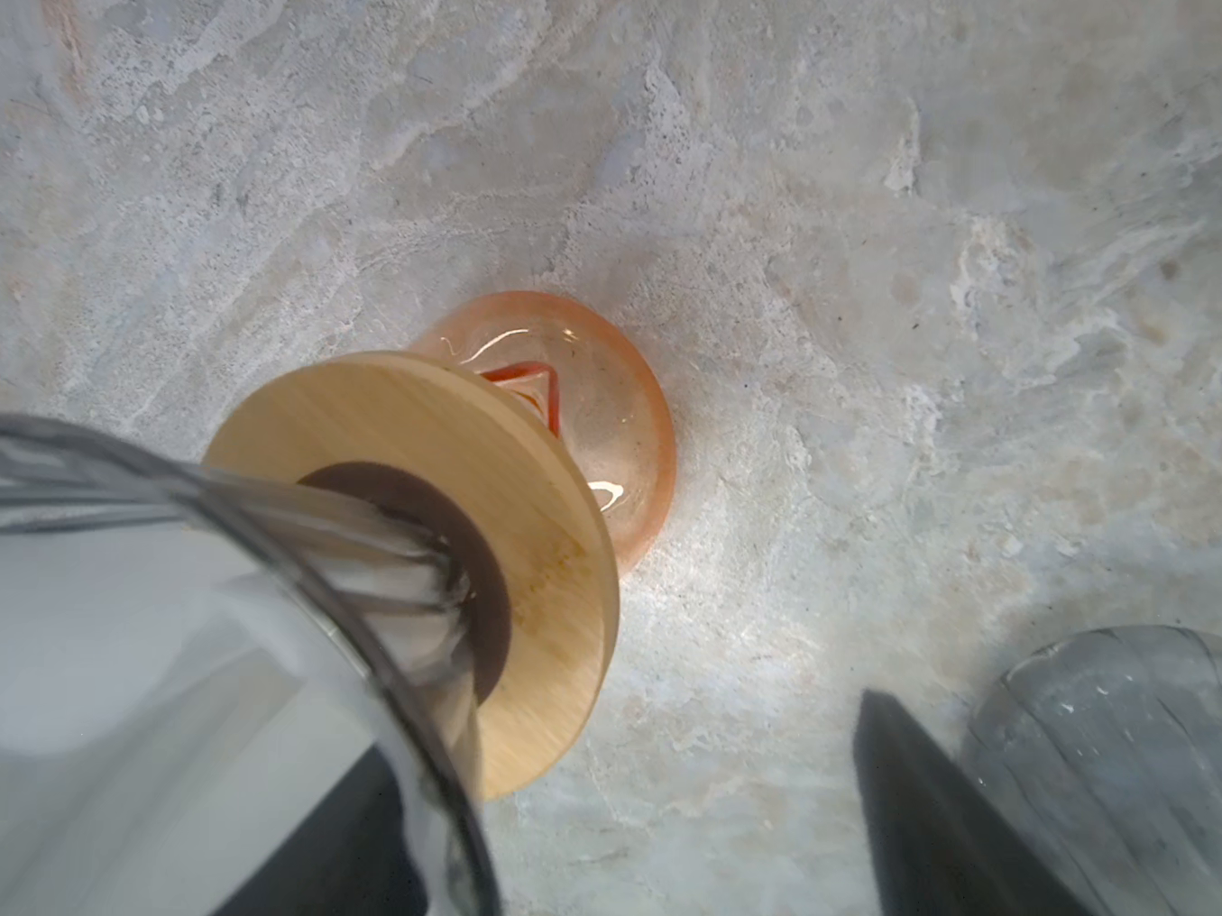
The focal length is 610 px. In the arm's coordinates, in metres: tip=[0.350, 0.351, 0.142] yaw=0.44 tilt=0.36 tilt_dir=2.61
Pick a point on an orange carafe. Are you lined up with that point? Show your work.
Orange carafe: pixel (627, 419)
Going straight down, the gripper lands at: (722, 468)
Offset right in the picture ≈ -0.033 m
Offset up in the picture ≈ 0.018 m
Picture right, in the arm's axes = (cos(yaw), sin(yaw)) = (cos(0.44), sin(0.44)) = (0.905, 0.426)
Picture up, in the arm's axes = (-sin(yaw), cos(yaw)) = (-0.426, 0.905)
Move = offset right * picture right + offset up * picture up = -0.033 * (0.905, 0.426) + 0.018 * (-0.426, 0.905) = (-0.038, 0.002) m
New position = tip + move = (0.350, 0.351) + (-0.038, 0.002) = (0.312, 0.353) m
Length of the move = sqrt((-0.038)^2 + 0.002^2) = 0.038 m
Lined up (within 0.02 m)? 0.038 >= 0.02, so no
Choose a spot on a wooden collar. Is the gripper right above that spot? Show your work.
Wooden collar: pixel (415, 419)
Going straight down, the gripper lands at: (722, 468)
Offset right in the picture ≈ -0.053 m
Offset up in the picture ≈ 0.038 m
Picture right, in the arm's axes = (cos(yaw), sin(yaw)) = (cos(0.44), sin(0.44)) = (0.905, 0.426)
Picture up, in the arm's axes = (-sin(yaw), cos(yaw)) = (-0.426, 0.905)
Move = offset right * picture right + offset up * picture up = -0.053 * (0.905, 0.426) + 0.038 * (-0.426, 0.905) = (-0.064, 0.012) m
New position = tip + move = (0.350, 0.351) + (-0.064, 0.012) = (0.286, 0.363) m
Length of the move = sqrt((-0.064)^2 + 0.012^2) = 0.065 m
Lined up (within 0.02 m)? 0.065 >= 0.02, so no
